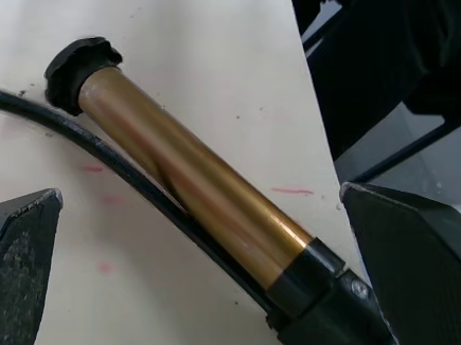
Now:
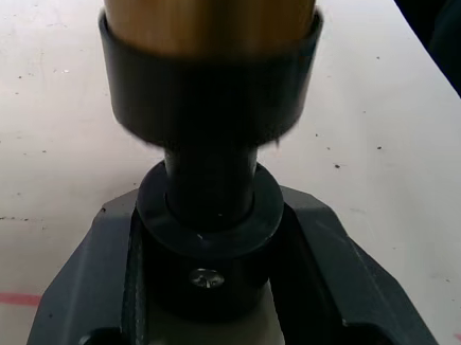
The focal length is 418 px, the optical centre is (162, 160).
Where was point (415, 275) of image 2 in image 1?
[264, 186]
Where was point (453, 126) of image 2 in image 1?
[305, 115]
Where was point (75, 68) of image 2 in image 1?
hidden
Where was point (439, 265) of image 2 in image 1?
[276, 182]
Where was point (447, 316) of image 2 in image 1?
[273, 202]
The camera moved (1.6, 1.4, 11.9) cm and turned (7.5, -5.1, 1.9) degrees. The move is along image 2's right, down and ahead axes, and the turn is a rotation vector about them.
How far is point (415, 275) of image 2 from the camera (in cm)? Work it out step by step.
Same point in image 1: (264, 186)
Lens distortion: too large to triangulate
Depth ≈ 9.6 cm
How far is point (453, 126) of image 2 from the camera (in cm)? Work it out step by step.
Same point in image 1: (305, 115)
Lens distortion: too large to triangulate
Depth ≈ 13.7 cm
